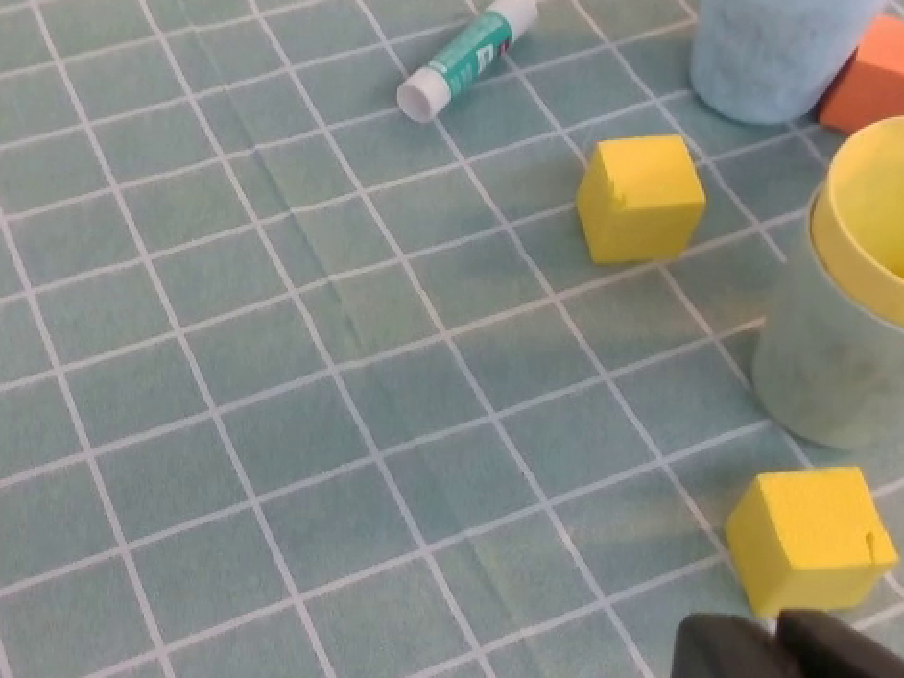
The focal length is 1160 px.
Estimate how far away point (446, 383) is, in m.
0.439
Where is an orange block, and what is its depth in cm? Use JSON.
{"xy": [883, 81], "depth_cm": 49.0}
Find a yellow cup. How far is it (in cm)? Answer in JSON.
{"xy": [870, 225], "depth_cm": 40.0}
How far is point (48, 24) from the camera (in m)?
0.540
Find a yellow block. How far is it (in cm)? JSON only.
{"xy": [810, 544], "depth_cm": 36.7}
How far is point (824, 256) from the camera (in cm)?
36.4
